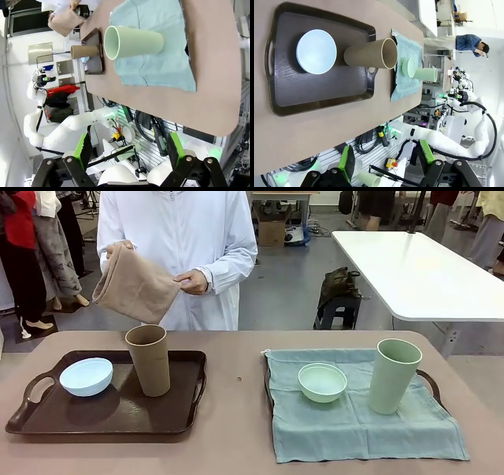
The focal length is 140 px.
<question>Would you say the brown tray at (320, 90) or point (483, 73) is farther from the camera?</question>
<answer>Point (483, 73)</answer>
<question>Would you say point (280, 95) or point (341, 46) is farther from the camera?</question>
<answer>Point (341, 46)</answer>
<question>Would you say point (339, 109) or point (307, 125) is farther from the camera?</question>
<answer>Point (339, 109)</answer>
<question>Would you say point (383, 141) or point (352, 56) is farther from the camera?</question>
<answer>Point (383, 141)</answer>
<question>The brown tray at (320, 90) from point (307, 125), distance?</question>
<answer>Around 12.1 centimeters</answer>
<question>Please estimate how far point (383, 141) lies from point (352, 56).</question>
<answer>Around 83.5 centimeters</answer>
